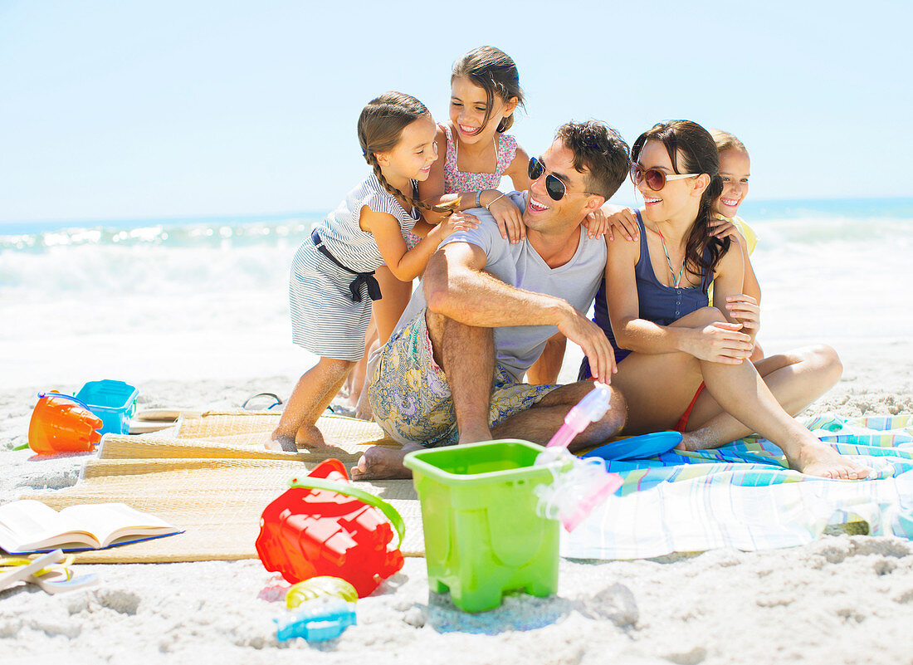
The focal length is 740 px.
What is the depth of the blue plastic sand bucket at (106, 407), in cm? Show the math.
Edges: (74, 396), (137, 396)
Actual size ≈ 33.8 cm
Size in pixels = 137 − 74 = 63 px
Depth = focal length × actual size / size in pixels = 740 × 33.8 / 63 = 397.0 cm
